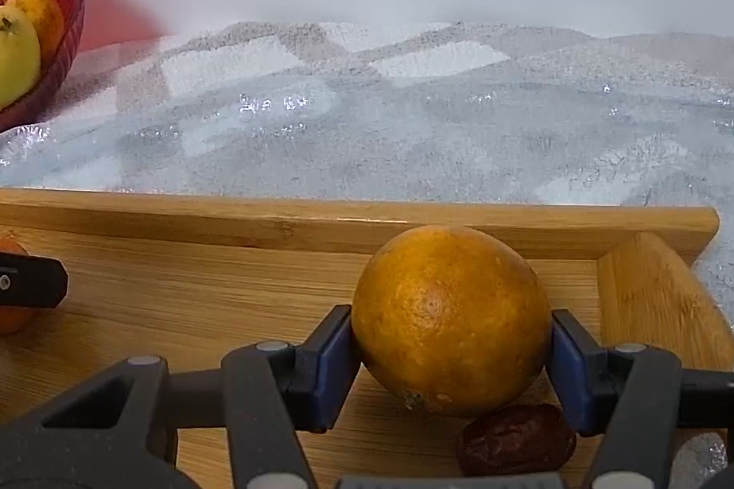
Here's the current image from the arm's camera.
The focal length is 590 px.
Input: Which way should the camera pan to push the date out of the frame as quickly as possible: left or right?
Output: left
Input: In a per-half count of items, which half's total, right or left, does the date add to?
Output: right
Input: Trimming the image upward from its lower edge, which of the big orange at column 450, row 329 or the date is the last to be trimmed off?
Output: the big orange
